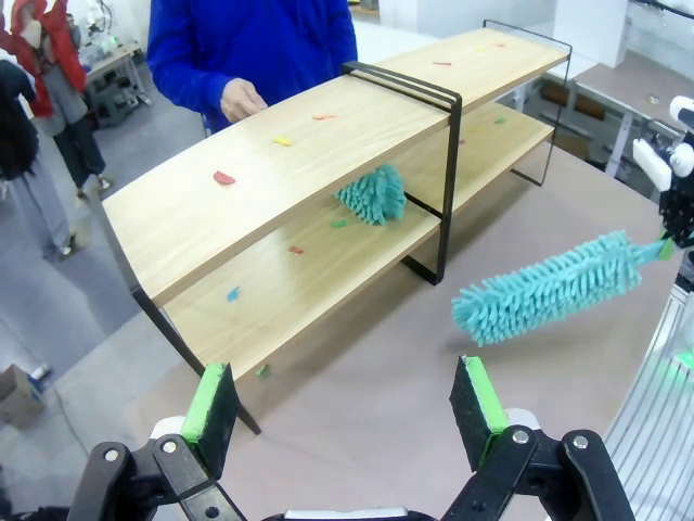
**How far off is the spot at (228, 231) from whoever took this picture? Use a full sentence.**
Relative to the camera, the spot at (228, 231) sits at a depth of 352 mm.

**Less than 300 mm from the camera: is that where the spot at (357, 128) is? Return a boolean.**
False

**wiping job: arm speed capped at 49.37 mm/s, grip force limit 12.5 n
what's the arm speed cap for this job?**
49.37 mm/s

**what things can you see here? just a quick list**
wooden shelves, teal dusters, colored scraps, gripper jaws, people

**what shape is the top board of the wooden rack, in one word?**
rectangular

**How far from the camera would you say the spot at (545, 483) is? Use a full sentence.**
The depth of the spot at (545, 483) is 88 mm.

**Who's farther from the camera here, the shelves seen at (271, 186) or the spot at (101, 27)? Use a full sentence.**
Seen from the camera, of the shelves seen at (271, 186) and the spot at (101, 27) the further one is the spot at (101, 27).

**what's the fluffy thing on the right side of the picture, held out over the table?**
it's a teal duster with a fuzzy, noodly texture.

